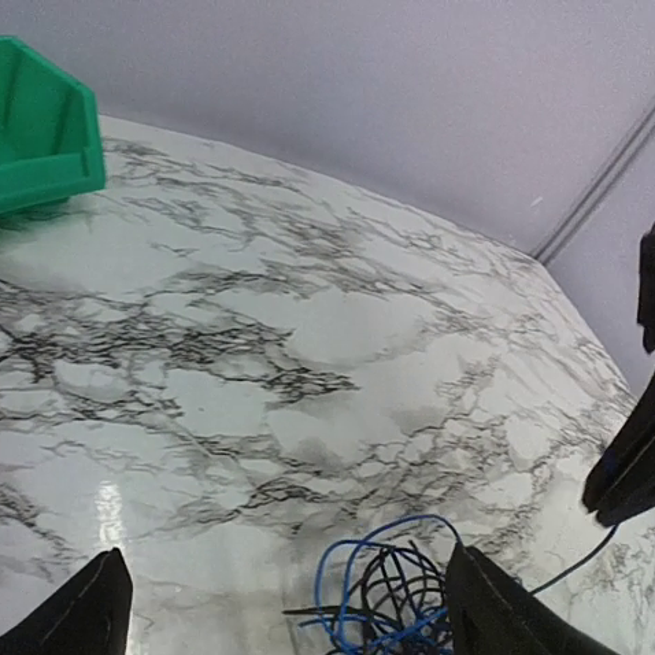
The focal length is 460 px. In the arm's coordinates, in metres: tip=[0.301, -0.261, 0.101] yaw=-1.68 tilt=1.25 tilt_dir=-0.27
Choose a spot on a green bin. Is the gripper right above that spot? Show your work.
Green bin: at (8, 124)
Spot straight below the gripper: (184, 629)
Gap right in the picture ≈ -0.211 m
Gap up in the picture ≈ 0.315 m
Picture right, in the arm's axes = (cos(yaw), sin(yaw)) = (cos(-1.68), sin(-1.68)) = (-0.109, -0.994)
Picture up, in the arm's axes = (-sin(yaw), cos(yaw)) = (0.994, -0.109)
Move = gap right × picture right + gap up × picture up = -0.211 × (-0.109, -0.994) + 0.315 × (0.994, -0.109) = (0.336, 0.175) m
Target = tip + move = (0.301, -0.261) + (0.336, 0.175) = (0.637, -0.086) m
Distance to move = √(0.336² + 0.175²) = 0.379 m
Lined up (within 0.02 m)? 0.379 ≥ 0.02, so no
